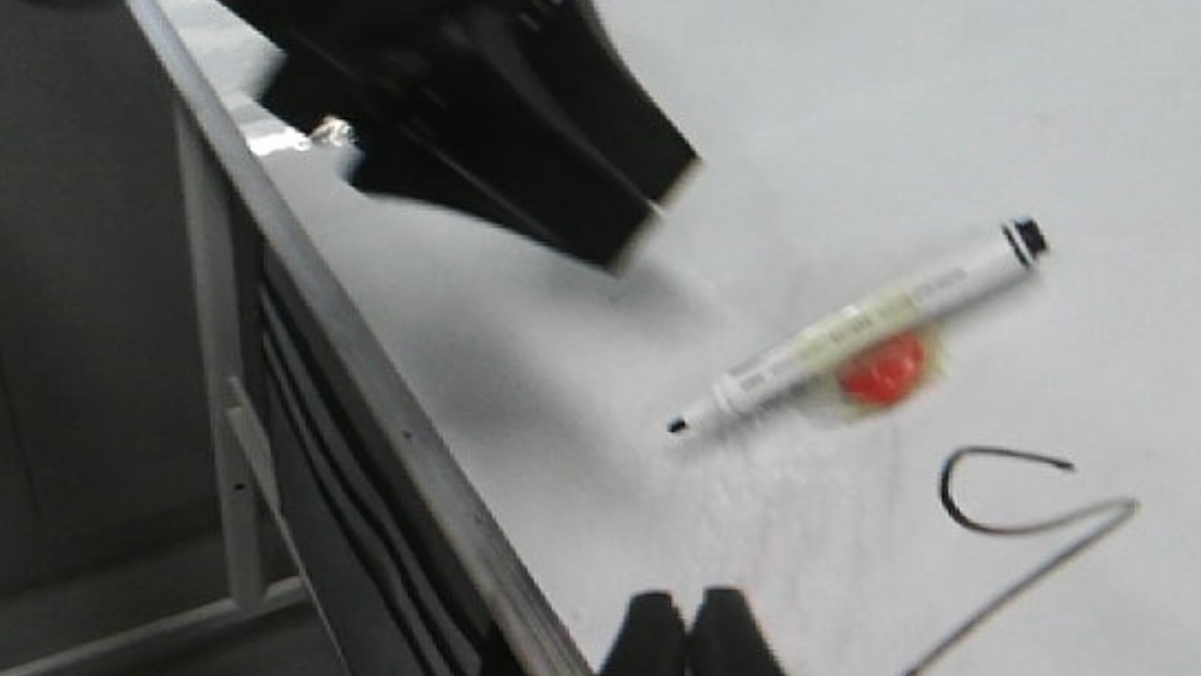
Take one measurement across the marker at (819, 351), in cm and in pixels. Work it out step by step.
Real size ≈ 13.6 cm
Edges: (671, 429), (1042, 236)
Size in pixels = √((1042 − 671)² + (429 − 236)²) = 418 px
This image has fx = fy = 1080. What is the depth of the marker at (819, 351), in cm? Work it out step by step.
Depth = focal length × real size ÷ size in pixels = 1080 × 13.6 ÷ 418 = 35.1 cm
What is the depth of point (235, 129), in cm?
64.2
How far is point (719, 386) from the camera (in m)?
0.370
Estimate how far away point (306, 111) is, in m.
0.274
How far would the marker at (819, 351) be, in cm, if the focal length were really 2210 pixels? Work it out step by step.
Depth = focal length × real size ÷ size in pixels = 2210 × 13.6 ÷ 418 = 71.9 cm
